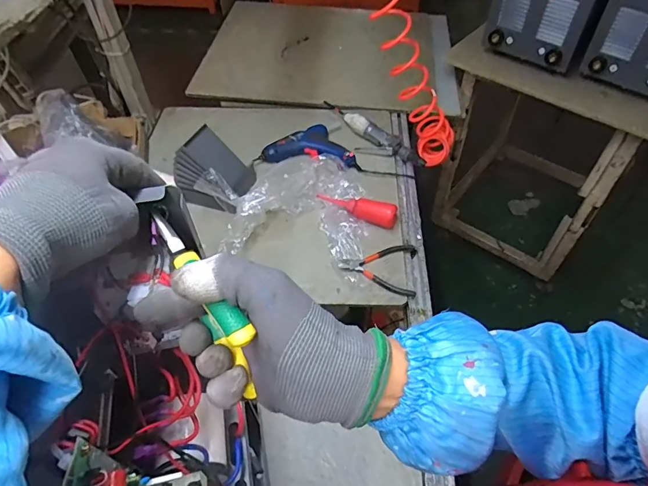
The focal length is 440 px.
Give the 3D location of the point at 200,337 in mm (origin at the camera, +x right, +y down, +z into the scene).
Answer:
(-79, 60, 284)

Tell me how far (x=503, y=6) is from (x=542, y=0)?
0.337 feet

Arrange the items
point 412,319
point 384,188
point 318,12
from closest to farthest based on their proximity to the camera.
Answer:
1. point 412,319
2. point 384,188
3. point 318,12

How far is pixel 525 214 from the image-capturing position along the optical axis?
2103mm

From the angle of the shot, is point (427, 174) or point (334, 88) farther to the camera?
point (427, 174)

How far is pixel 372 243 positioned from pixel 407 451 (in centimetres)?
62.5

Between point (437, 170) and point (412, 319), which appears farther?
point (437, 170)

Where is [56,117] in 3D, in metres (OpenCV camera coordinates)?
(-0.531, -0.249, 0.895)

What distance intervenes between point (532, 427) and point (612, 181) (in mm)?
1364

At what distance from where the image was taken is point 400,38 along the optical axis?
0.847 meters

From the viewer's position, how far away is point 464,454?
26.2cm

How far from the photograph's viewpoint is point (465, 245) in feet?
6.044

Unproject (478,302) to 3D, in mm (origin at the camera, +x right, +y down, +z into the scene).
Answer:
(647, 246, 1799)

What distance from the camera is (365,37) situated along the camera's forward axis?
1531 mm

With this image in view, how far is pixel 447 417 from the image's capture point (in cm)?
25.5

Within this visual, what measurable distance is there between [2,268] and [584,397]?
0.332 meters

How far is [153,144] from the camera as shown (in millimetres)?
1105

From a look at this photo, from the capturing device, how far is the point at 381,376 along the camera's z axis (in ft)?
0.821

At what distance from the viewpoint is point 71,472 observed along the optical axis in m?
0.236

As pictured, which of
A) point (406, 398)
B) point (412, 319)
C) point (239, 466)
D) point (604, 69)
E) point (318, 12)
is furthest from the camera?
point (318, 12)

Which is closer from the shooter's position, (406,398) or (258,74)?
(406,398)

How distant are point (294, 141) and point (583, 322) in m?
1.477

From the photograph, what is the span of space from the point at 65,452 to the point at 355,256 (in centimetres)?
65.8
